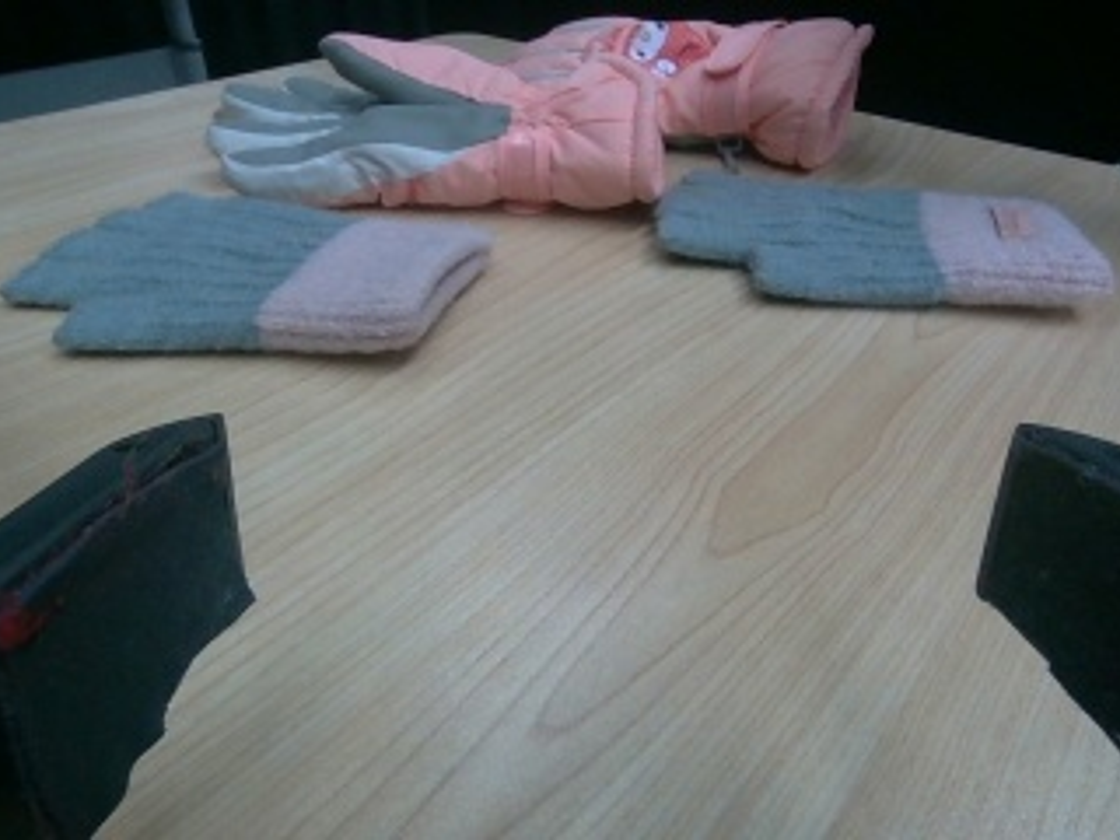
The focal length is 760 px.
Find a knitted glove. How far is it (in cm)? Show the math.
Pixel: (834, 243)
Opposite edges: (661, 227), (1107, 267)
Apparent span = √((1107 - 661)² + (267 - 227)²) = 448 px
True span ≈ 15.3 cm
Distance = focal length × true span / apparent span = 760 × 15.3 / 448 = 26.0 cm
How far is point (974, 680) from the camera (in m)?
0.15
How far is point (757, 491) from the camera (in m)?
0.19
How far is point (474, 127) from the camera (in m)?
0.32
